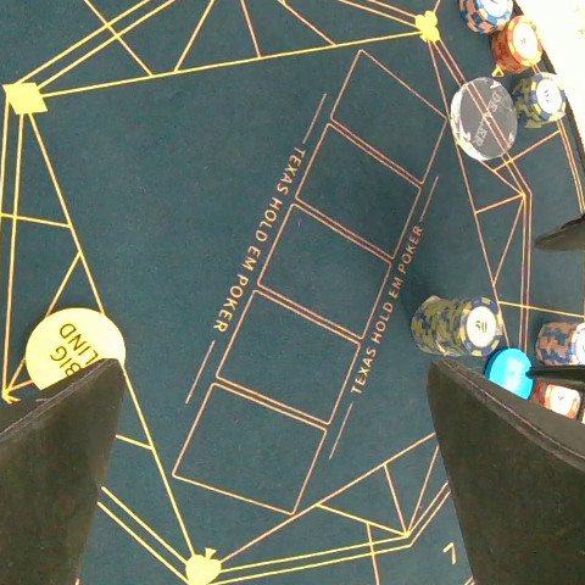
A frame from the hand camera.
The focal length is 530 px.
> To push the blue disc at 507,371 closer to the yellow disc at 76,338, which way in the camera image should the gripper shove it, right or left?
Left
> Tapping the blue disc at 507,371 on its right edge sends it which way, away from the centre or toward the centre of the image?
Toward the centre
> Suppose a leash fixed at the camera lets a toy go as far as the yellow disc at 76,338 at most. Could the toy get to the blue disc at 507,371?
No
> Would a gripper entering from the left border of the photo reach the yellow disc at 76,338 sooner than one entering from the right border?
Yes
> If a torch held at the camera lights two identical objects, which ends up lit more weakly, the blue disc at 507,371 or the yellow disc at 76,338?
The blue disc
